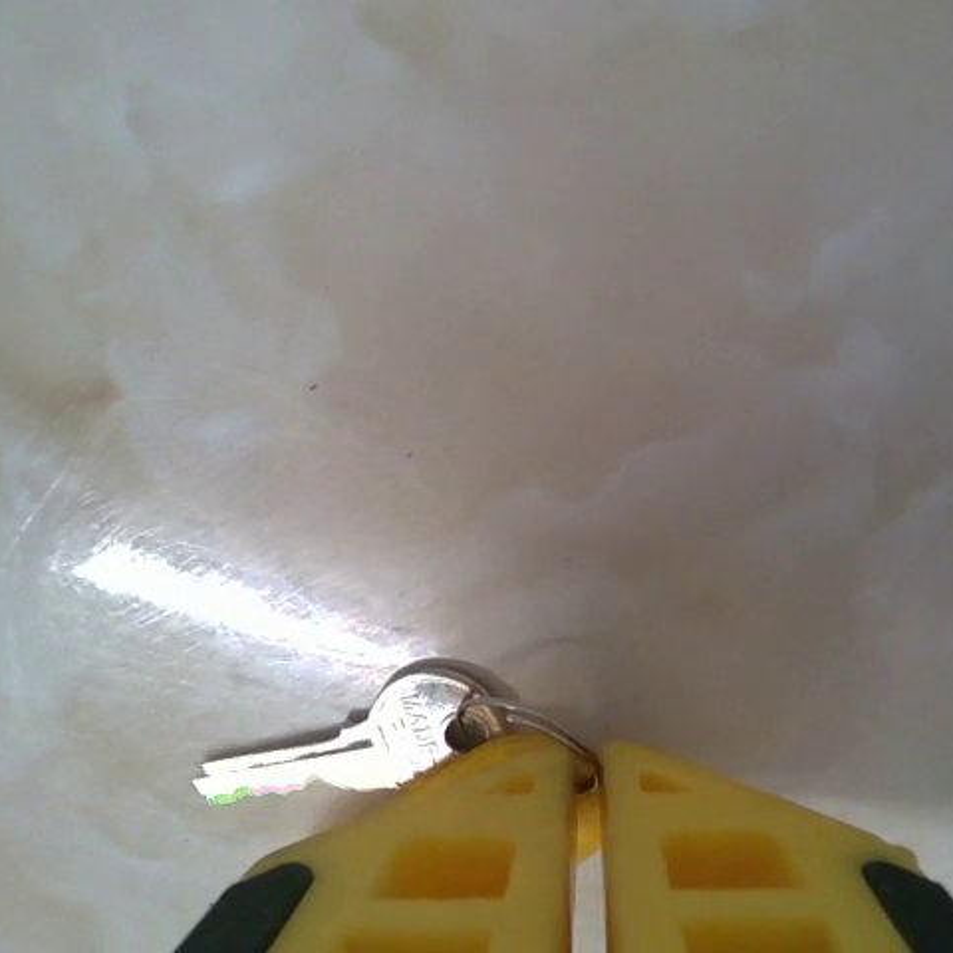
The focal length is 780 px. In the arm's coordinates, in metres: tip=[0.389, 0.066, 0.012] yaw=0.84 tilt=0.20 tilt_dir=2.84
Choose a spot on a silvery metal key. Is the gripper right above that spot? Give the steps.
Silvery metal key: at (411, 729)
Going straight down, the gripper lands at: (593, 763)
Gap right in the picture ≈ -0.022 m
Gap up in the picture ≈ 0.004 m
Picture right, in the arm's axes = (cos(yaw), sin(yaw)) = (cos(0.84), sin(0.84)) = (0.667, 0.745)
Picture up, in the arm's axes = (-sin(yaw), cos(yaw)) = (-0.745, 0.667)
Move = gap right * picture right + gap up * picture up = -0.022 * (0.667, 0.745) + 0.004 * (-0.745, 0.667) = (-0.018, -0.014) m
New position = tip + move = (0.389, 0.066) + (-0.018, -0.014) = (0.371, 0.052) m
Length of the move = sqrt((-0.018)^2 + (-0.014)^2) = 0.023 m
Lined up (within 0.02 m)? 0.023 >= 0.02, so no
